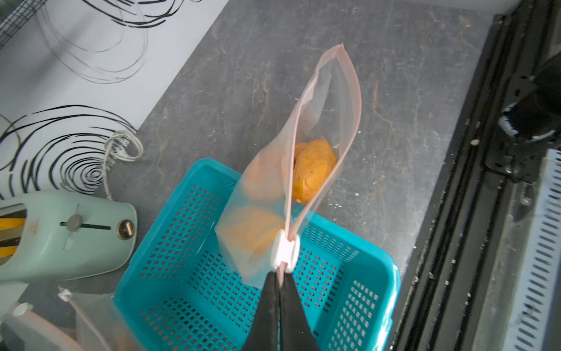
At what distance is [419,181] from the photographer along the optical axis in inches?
14.44

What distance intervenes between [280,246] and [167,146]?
1.744ft

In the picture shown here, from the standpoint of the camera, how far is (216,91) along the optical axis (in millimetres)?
549

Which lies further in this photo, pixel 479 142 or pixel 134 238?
pixel 134 238

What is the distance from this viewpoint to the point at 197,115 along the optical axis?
0.535 m

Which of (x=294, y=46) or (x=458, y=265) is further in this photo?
(x=294, y=46)

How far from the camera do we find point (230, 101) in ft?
1.729

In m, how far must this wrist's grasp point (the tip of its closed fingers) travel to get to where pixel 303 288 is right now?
0.290

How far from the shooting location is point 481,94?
39.5cm

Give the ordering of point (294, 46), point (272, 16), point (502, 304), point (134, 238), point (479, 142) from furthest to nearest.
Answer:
point (272, 16)
point (294, 46)
point (134, 238)
point (479, 142)
point (502, 304)

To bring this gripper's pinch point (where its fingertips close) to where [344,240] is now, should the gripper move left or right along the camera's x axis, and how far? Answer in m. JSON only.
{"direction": "right", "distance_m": 0.086}

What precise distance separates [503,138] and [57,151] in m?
0.901

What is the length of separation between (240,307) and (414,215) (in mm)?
349

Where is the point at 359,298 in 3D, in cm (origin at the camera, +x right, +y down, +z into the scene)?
(11.3, 16.0, 27.6)

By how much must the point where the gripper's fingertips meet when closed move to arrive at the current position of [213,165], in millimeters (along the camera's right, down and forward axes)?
(-116, -69, 252)

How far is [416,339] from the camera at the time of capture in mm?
301

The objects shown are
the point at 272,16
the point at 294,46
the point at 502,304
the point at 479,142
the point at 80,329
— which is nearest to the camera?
the point at 80,329

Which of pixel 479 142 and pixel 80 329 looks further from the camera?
pixel 479 142

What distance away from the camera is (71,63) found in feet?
1.335

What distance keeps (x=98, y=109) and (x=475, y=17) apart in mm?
913

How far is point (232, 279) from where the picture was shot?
1.235 feet

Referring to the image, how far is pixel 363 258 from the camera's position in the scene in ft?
0.864

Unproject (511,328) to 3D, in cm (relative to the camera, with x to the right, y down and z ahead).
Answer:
(33.0, 20.1, 27.8)

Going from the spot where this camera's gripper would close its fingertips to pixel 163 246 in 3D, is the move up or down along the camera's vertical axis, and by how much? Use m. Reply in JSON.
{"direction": "down", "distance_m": 0.064}

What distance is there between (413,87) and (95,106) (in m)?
0.729

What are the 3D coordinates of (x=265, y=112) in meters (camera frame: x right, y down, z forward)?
(-0.034, -0.151, 0.491)

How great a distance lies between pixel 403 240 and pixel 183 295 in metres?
0.421
